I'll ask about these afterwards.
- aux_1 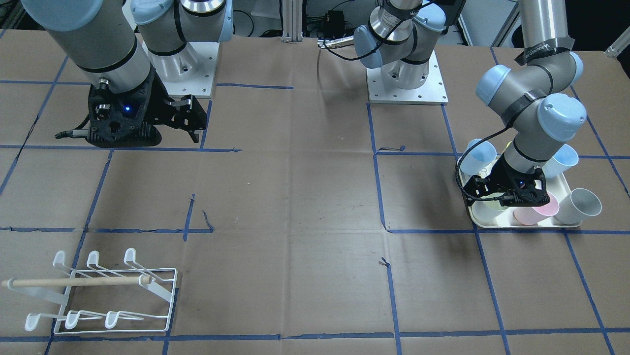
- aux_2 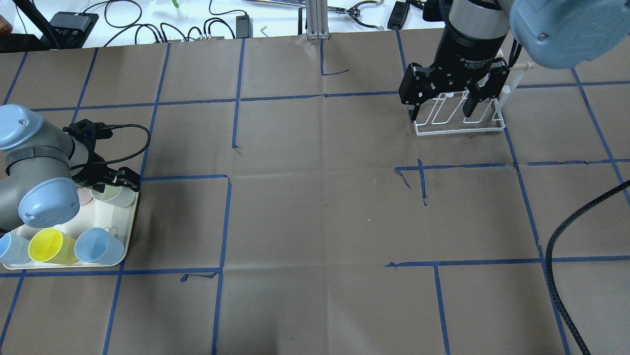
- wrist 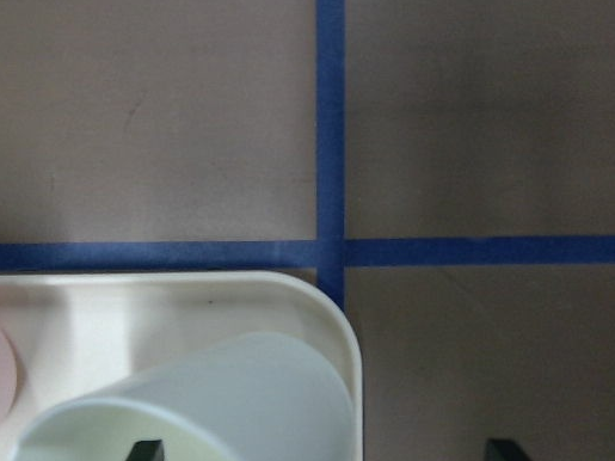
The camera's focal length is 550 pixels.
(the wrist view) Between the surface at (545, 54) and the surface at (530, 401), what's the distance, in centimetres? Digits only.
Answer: 12.3
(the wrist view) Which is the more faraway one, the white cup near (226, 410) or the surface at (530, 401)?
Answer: surface at (530, 401)
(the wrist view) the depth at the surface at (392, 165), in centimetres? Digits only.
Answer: 19.8
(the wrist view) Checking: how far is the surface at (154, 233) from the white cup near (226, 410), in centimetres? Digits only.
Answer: 7.5
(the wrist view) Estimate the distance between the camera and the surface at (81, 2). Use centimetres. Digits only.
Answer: 19.4
